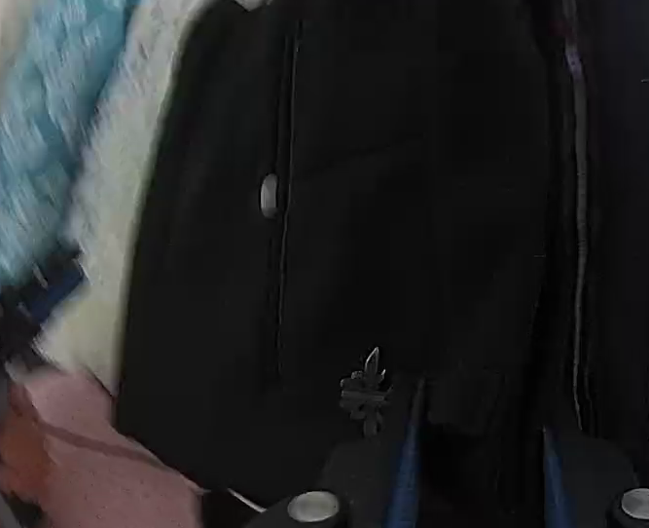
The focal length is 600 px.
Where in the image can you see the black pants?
(428, 113)

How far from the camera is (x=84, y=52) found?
0.84 meters

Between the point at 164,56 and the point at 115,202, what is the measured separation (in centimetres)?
17.4

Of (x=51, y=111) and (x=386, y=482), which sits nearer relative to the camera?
(x=386, y=482)

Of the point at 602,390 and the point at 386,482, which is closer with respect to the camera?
the point at 386,482

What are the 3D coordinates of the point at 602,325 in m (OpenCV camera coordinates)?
(0.060, 0.014, 0.119)

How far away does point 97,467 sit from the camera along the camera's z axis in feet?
1.68

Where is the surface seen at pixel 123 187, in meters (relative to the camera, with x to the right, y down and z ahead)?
(-0.232, -0.082, 0.651)

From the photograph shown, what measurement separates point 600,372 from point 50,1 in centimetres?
110.0

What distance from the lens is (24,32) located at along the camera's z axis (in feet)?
3.30

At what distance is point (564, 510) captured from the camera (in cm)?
7.5

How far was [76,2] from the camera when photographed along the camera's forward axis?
0.86m

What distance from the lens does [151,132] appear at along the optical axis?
598mm

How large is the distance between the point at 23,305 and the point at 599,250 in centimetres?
36.1

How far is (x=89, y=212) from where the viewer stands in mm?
800

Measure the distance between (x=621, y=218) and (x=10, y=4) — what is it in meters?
1.21

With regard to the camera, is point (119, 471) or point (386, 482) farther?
point (119, 471)

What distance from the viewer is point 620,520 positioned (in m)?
0.07
